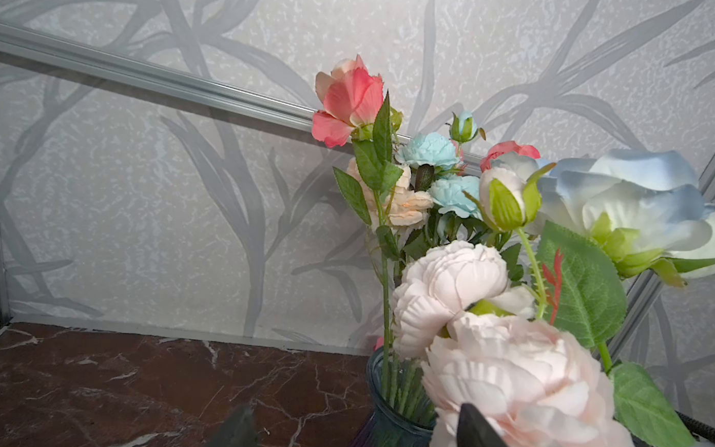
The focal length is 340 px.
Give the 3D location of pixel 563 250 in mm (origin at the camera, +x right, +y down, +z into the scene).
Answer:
(108, 13, 182)

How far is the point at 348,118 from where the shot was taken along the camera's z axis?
0.315 m

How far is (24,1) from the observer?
41.9 cm

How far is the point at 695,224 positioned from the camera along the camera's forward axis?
6.42 inches

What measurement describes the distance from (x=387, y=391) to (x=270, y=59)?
432mm

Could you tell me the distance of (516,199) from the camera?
0.553 feet

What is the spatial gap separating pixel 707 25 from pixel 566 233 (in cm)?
69.0

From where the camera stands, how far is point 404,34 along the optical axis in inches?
20.14

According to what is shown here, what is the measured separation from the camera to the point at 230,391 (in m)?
0.525

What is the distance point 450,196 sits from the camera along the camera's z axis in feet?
1.105

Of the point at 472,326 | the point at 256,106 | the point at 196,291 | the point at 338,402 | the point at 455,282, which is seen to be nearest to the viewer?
the point at 472,326

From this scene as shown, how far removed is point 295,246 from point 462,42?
0.406 metres

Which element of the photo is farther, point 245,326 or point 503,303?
point 245,326

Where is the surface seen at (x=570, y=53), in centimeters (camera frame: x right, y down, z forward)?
(34.4, -25.6, 56.2)

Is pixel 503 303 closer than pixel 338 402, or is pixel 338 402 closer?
pixel 503 303

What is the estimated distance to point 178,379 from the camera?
519 mm

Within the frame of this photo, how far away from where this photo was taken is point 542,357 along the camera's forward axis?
118 millimetres

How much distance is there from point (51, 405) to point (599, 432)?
59.4 cm

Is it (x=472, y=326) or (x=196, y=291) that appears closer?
(x=472, y=326)

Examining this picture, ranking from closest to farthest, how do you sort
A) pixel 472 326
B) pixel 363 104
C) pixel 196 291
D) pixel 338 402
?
pixel 472 326 < pixel 363 104 < pixel 338 402 < pixel 196 291

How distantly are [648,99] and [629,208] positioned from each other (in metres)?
0.620

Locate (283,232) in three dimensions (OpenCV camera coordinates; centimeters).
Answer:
(-12.9, 1.6, 59.6)

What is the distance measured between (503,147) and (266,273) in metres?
0.429
